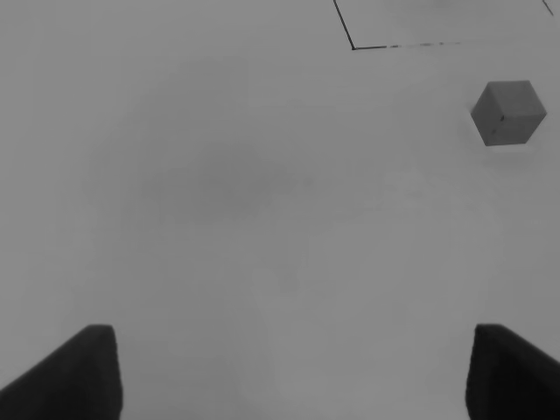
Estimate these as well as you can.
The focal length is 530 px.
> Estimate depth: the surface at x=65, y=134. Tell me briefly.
40.5 centimeters from the camera.
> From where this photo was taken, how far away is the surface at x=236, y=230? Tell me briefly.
Close to 36.7 centimeters.
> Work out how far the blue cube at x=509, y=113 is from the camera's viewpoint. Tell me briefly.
Around 40.1 centimeters.
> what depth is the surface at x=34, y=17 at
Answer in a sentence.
It's roughly 48.1 centimeters from the lens.
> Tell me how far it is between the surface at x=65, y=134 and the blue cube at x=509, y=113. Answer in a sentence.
My estimate is 33.5 centimeters.
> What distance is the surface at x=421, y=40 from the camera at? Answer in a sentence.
I'd estimate 50.1 centimeters.
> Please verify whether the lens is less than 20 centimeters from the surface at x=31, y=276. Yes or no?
No.
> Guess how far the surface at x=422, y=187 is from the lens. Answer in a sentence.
It's roughly 40.1 centimeters from the lens.
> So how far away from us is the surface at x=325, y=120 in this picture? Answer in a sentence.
The camera is 43.4 centimeters from the surface at x=325, y=120.
